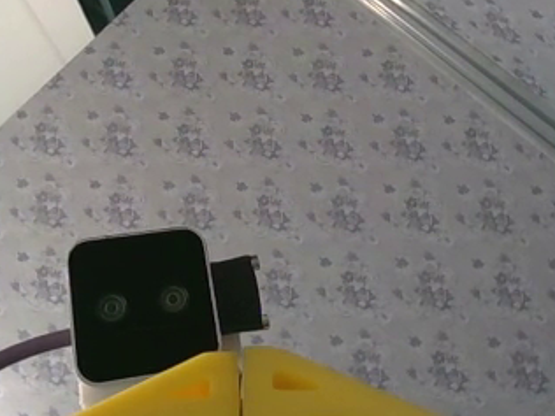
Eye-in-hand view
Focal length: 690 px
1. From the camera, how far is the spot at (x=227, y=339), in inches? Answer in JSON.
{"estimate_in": 8.5}
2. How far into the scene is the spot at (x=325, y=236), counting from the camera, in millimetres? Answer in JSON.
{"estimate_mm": 814}
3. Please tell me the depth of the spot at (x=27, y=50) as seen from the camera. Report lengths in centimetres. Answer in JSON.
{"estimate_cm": 279.4}
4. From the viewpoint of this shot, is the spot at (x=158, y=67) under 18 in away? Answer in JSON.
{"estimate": false}
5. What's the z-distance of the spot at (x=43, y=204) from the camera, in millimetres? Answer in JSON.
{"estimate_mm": 802}
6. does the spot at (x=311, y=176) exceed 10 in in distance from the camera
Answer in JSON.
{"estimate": true}
